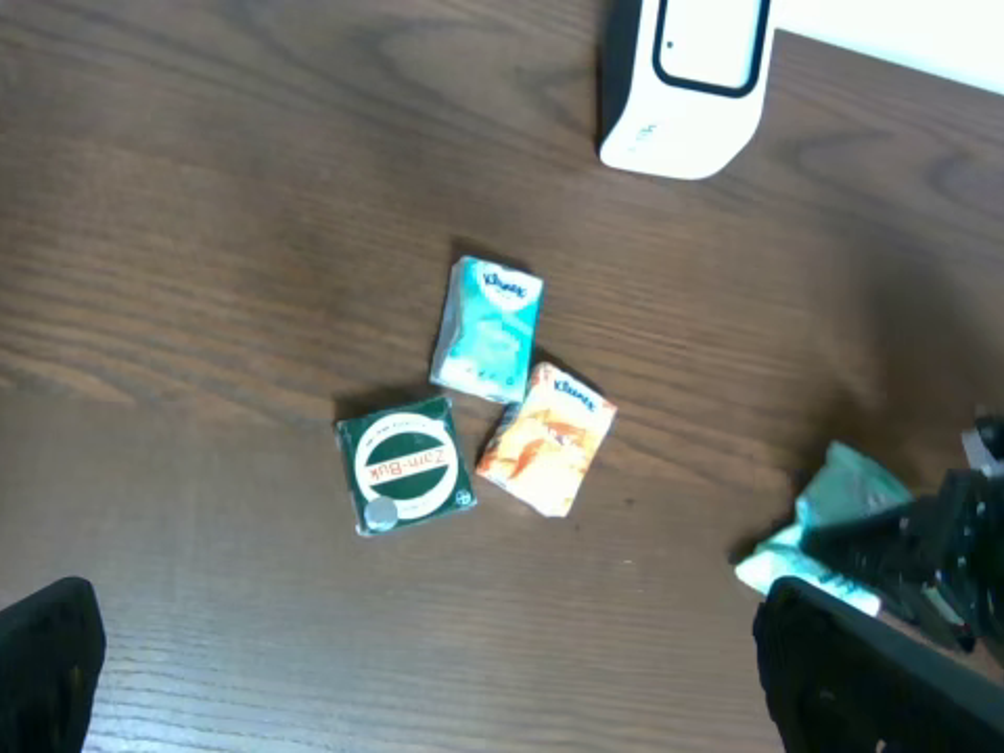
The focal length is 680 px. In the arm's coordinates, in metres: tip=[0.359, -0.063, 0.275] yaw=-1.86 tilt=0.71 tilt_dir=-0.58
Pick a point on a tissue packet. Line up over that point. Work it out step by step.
Tissue packet: pixel (486, 341)
Going straight down, the gripper lands at: (291, 551)
Gap right in the image ≈ 0.098 m
Gap up in the image ≈ 0.114 m
Image right, in the arm's axes = (cos(yaw), sin(yaw)) = (cos(-1.86), sin(-1.86)) = (-0.285, -0.958)
Image up, in the arm's axes = (-sin(yaw), cos(yaw)) = (0.958, -0.285)
Move = gap right × image right + gap up × image up = 0.098 × (-0.285, -0.958) + 0.114 × (0.958, -0.285) = (0.081, -0.126) m
Goal = tip + move = (0.359, -0.063) + (0.081, -0.126) = (0.440, -0.189) m
Distance to move = √(0.081² + (-0.126)²) = 0.150 m
Lined up before the move (within 0.02 m)? 0.150 ≥ 0.02, so no
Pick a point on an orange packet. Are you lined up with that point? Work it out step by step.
Orange packet: pixel (540, 450)
Going straight down, the gripper lands at: (291, 551)
Gap right in the image ≈ 0.130 m
Gap up in the image ≈ 0.055 m
Image right, in the arm's axes = (cos(yaw), sin(yaw)) = (cos(-1.86), sin(-1.86)) = (-0.285, -0.958)
Image up, in the arm's axes = (-sin(yaw), cos(yaw)) = (0.958, -0.285)
Move = gap right × image right + gap up × image up = 0.130 × (-0.285, -0.958) + 0.055 × (0.958, -0.285) = (0.016, -0.140) m
Goal = tip + move = (0.359, -0.063) + (0.016, -0.140) = (0.375, -0.203) m
Distance to move = √(0.016² + (-0.140)²) = 0.141 m
Lined up (within 0.02 m)? 0.141 ≥ 0.02, so no
